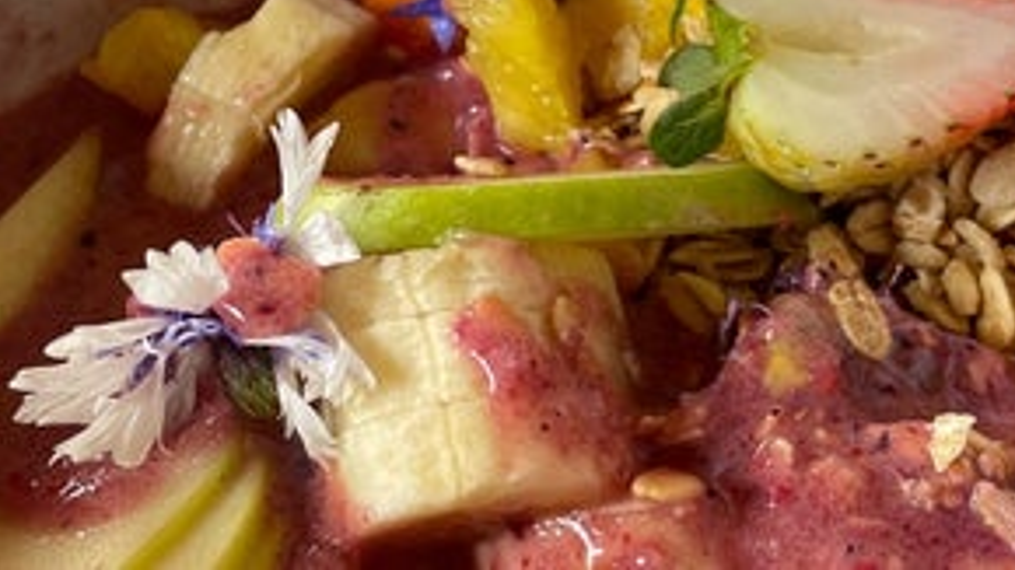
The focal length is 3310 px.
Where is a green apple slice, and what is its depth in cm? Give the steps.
Position in the image: (558, 204)
Opposite edges: (309, 211), (813, 201)
Size in the image = √((813 - 309)² + (211 - 201)²) = 504 px
Actual size ≈ 4.9 cm
Distance = focal length × actual size / size in the image = 3310 × 4.9 / 504 = 32.2 cm
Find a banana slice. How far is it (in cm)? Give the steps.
Position in the image: (477, 386)
Opposite edges: (341, 501), (610, 274)
Size in the image = √((610 - 341)² + (501 - 274)²) = 352 px
Actual size ≈ 3.3 cm
Distance = focal length × actual size / size in the image = 3310 × 3.3 / 352 = 31.0 cm
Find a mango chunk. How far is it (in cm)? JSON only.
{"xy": [516, 43], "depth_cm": 33.8}
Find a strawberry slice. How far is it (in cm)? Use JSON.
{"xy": [876, 57], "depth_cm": 32.9}
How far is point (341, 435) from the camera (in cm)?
30.9
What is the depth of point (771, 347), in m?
0.317
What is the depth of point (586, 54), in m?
0.346
